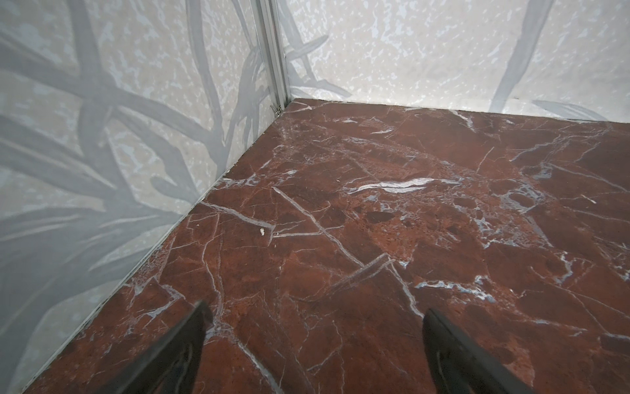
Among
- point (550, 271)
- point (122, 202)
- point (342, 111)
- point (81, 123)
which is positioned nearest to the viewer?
point (550, 271)

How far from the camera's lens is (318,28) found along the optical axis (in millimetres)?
384

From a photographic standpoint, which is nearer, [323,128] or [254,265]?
[254,265]

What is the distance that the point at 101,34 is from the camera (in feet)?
0.687

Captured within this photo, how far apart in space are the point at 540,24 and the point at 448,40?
104 mm

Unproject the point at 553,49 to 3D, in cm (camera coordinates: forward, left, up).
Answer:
(29.9, -32.5, 18.5)

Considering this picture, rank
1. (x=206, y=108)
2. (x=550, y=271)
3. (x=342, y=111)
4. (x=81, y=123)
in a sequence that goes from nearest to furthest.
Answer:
(x=550, y=271), (x=81, y=123), (x=206, y=108), (x=342, y=111)

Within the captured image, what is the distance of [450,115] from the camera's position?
1.122ft

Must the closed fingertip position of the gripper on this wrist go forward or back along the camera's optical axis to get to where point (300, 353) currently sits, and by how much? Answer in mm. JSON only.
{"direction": "forward", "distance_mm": 62}

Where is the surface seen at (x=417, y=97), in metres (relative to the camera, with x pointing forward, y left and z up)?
(0.397, -0.186, 0.166)

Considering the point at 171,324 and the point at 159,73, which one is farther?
the point at 159,73

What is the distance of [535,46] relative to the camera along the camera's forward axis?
30.3 cm

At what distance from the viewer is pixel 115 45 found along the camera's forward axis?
0.220 m

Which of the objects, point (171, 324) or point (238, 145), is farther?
point (238, 145)

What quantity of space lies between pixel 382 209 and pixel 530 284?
12.5 centimetres

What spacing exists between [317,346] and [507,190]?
0.241m

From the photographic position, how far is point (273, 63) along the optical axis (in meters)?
0.423

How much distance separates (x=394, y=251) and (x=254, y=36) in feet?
1.322

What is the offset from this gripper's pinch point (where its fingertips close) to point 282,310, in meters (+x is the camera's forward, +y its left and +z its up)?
(0.083, 0.025, -0.035)

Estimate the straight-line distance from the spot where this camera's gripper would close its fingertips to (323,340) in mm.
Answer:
81

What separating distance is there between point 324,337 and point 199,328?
0.328 feet

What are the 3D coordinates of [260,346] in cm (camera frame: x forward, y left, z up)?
(16.1, 3.9, -10.3)

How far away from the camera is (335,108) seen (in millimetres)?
396

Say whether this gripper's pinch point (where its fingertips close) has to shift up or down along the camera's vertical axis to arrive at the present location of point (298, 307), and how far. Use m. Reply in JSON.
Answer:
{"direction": "down", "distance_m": 0.033}

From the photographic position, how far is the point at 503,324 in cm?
15.5

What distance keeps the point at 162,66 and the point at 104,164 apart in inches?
4.90

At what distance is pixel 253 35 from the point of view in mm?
386
